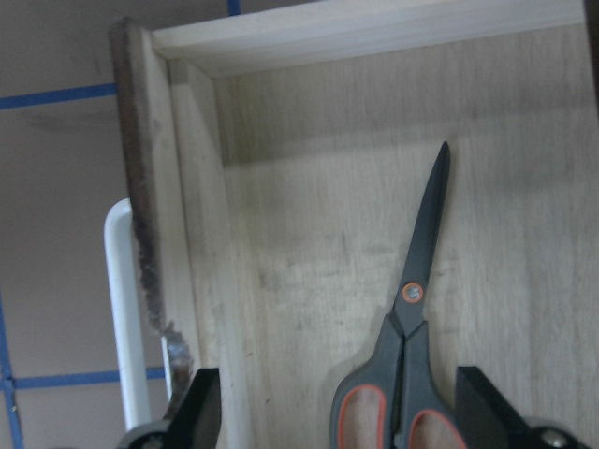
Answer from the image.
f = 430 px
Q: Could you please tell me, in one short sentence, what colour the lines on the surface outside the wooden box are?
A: The lines are blue.
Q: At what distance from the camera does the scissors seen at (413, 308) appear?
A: 9 in
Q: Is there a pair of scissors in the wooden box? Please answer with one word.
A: Yes
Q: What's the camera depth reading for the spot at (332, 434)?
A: 10 in
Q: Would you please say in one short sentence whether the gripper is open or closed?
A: The gripper is open.
